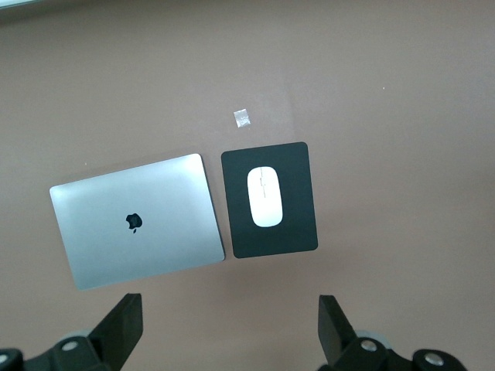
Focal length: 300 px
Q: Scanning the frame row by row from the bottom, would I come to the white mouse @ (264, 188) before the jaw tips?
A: no
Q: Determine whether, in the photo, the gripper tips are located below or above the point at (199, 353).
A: above
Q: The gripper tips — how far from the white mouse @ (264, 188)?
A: around 41.0 cm
